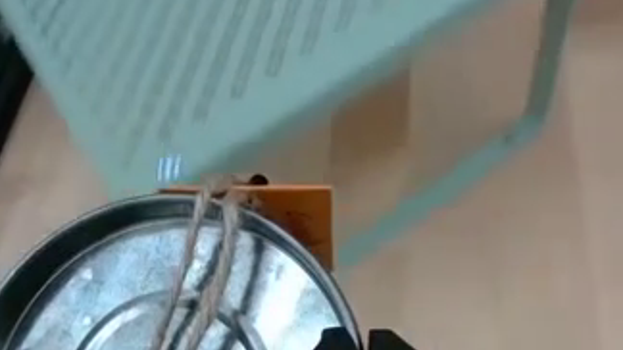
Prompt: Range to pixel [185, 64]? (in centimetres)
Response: Approximately 25.3 cm.

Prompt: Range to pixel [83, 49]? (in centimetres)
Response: Approximately 27.3 cm.

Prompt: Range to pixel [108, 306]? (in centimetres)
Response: Approximately 12.5 cm.

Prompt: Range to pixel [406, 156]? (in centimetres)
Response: Approximately 37.2 cm.

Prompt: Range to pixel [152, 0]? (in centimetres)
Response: Approximately 28.2 cm.

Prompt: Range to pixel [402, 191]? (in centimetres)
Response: Approximately 35.9 cm.

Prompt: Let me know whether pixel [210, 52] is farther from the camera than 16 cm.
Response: Yep.

